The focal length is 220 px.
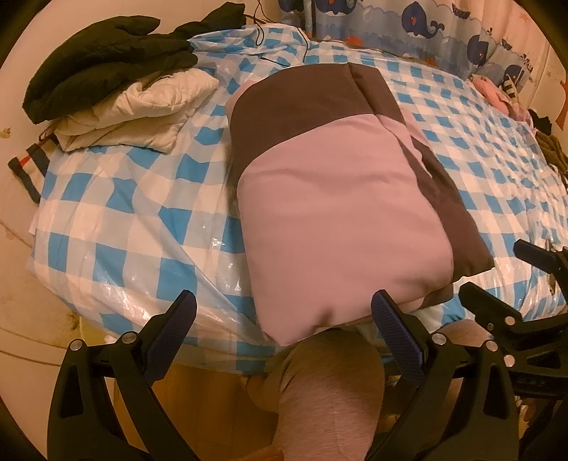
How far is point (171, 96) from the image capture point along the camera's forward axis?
0.29m

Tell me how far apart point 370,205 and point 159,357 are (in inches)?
6.96

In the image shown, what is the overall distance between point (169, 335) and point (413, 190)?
21.2cm

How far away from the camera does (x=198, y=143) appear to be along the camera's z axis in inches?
15.36

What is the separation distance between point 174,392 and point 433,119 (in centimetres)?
122.7

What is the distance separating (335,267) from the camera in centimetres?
16.1

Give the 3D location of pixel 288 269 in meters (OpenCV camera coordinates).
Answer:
(0.004, 0.031, 0.172)

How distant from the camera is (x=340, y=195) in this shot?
0.594ft

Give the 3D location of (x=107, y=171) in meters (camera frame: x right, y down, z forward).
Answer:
(-0.300, -0.100, 0.269)

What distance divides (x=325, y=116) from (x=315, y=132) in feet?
0.08

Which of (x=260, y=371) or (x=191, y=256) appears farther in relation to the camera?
(x=260, y=371)

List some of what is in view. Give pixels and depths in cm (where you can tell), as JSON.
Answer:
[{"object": "folded white jacket", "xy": [135, 113], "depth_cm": 24.9}, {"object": "black jacket", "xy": [99, 53]}]

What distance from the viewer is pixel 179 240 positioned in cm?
28.0

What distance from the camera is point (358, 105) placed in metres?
0.21

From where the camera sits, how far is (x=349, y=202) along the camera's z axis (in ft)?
0.58

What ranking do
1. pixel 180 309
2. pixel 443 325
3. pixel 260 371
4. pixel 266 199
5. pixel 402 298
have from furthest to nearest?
pixel 260 371 → pixel 443 325 → pixel 266 199 → pixel 402 298 → pixel 180 309

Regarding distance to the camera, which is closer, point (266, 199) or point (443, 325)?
point (266, 199)

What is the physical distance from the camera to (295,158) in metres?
0.20
